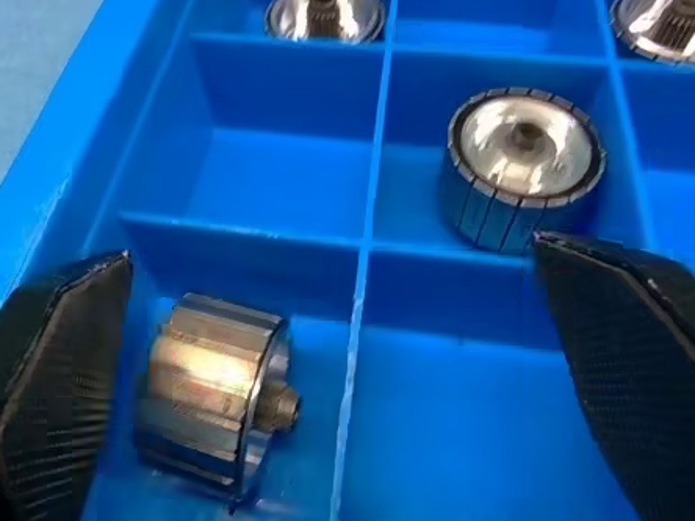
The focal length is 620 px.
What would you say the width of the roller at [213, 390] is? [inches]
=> Around 1.2 in across.
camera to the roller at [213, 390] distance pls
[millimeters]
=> 113 mm.
